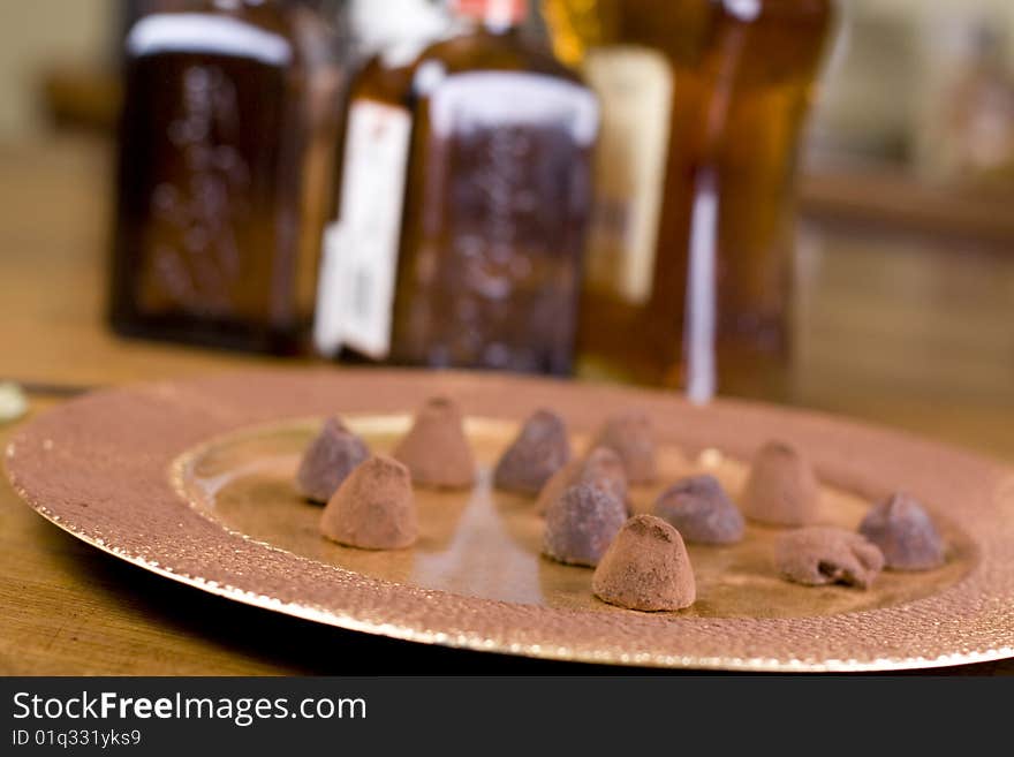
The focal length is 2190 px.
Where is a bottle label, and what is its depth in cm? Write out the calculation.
Location: (364, 233)
Edges: (348, 346), (380, 104)
Apparent span = sqrt((380 - 348)**2 + (346 - 104)**2) = 244 px
True span ~ 9.2 cm
Distance from the camera = focal length * true span / apparent span = 2190 * 9.2 / 244 = 82.6 cm
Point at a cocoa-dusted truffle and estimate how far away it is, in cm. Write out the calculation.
Location: (827, 557)
Edges: (774, 552), (883, 562)
Apparent span = sqrt((883 - 774)**2 + (562 - 552)**2) = 109 px
True span ~ 2.9 cm
Distance from the camera = focal length * true span / apparent span = 2190 * 2.9 / 109 = 58.3 cm
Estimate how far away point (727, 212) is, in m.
0.840
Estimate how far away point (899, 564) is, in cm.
61.1
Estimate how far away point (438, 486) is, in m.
0.651
